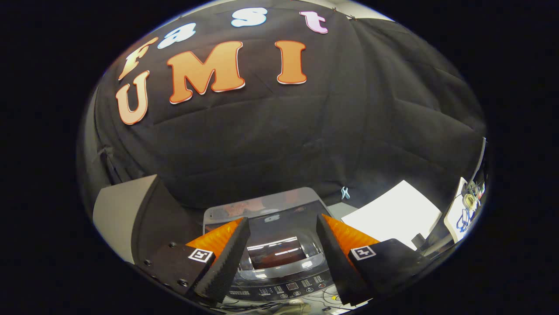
Of the small clip at (345, 192) and the spot at (274, 155), the shallower in depth is the spot at (274, 155).
Along the camera's viewing axis, the spot at (316, 122) is 76.1 centimetres out.
Of the spot at (281, 140) and the spot at (338, 159), the one with the larger depth is the spot at (338, 159).
The spot at (188, 91) lies at roughly 43.3 centimetres from the camera.
Depth comparison of the spot at (205, 98) and the spot at (254, 153): the farther is the spot at (254, 153).
Measured point to point, the small clip at (345, 192) and the spot at (274, 155) are 84.9 centimetres apart.
A string stretched from the spot at (281, 140) to the spot at (254, 153) would measure 16.2 centimetres.
